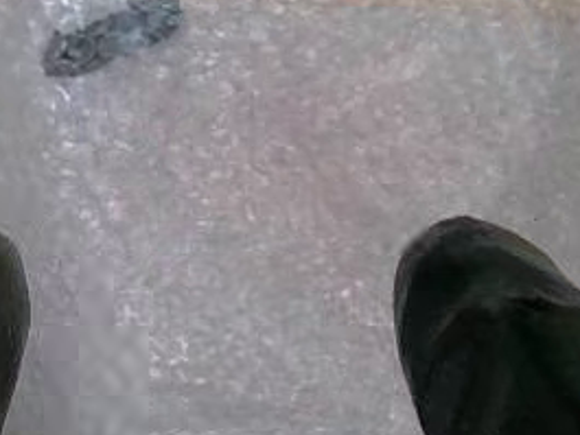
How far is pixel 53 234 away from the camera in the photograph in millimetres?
360

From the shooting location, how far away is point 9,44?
0.330 m

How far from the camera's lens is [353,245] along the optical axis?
34.9 cm

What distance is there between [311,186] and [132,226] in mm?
73

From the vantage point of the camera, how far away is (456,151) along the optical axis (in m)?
0.336

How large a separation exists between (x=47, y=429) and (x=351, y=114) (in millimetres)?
204

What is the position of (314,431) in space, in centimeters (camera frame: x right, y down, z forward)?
(0.9, 9.0, 38.1)

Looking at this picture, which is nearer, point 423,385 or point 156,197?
point 423,385

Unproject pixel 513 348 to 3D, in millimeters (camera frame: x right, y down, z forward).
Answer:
(18, 11, 78)

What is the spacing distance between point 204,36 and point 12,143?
9.0cm

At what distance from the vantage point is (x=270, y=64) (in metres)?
0.327

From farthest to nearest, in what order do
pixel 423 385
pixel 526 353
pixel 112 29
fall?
pixel 112 29 → pixel 423 385 → pixel 526 353

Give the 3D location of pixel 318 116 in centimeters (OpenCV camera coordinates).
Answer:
(1.0, -3.7, 33.2)

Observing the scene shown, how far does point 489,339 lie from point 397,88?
254 millimetres

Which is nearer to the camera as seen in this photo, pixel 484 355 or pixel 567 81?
pixel 484 355

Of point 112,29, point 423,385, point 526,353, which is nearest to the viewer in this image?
point 526,353

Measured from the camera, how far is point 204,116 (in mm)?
334

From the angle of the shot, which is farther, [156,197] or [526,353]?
[156,197]

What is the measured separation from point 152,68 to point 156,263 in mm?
80

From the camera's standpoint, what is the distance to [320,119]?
1.092ft

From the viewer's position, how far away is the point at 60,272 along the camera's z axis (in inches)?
14.42

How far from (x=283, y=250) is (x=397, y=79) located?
78 mm

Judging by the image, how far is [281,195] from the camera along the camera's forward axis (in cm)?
34.4
